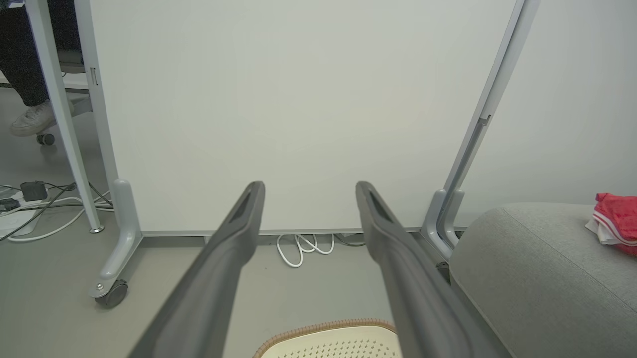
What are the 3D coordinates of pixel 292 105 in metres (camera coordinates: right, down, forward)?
(-0.062, -0.167, 0.606)

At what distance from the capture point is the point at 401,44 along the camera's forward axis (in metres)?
0.586

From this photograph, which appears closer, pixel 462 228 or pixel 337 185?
pixel 337 185

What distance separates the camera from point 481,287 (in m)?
0.541

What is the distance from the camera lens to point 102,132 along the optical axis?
55.2 cm

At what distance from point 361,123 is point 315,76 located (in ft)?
0.567

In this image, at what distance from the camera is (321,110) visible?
2.048ft

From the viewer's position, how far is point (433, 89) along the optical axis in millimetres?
653

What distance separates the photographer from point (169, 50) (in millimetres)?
507

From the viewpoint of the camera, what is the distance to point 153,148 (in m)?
0.590

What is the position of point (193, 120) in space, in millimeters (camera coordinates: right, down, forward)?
(-298, -125, 578)

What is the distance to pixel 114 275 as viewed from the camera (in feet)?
1.837

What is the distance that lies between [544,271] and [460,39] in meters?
0.554

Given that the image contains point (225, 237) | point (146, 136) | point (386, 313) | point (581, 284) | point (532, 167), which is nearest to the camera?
point (225, 237)

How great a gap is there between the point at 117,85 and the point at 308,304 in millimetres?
694

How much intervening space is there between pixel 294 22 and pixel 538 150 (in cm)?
90.5

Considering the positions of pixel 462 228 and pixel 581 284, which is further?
pixel 462 228

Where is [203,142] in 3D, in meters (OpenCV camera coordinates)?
(-0.286, -0.074, 0.606)

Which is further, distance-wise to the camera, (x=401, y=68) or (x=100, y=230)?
(x=100, y=230)

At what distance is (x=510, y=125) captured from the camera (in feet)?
2.463

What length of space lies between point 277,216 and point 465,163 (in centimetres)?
63.1

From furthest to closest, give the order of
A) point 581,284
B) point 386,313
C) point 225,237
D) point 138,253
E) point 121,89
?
1. point 138,253
2. point 386,313
3. point 121,89
4. point 581,284
5. point 225,237

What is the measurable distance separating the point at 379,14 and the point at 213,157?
1.740 feet
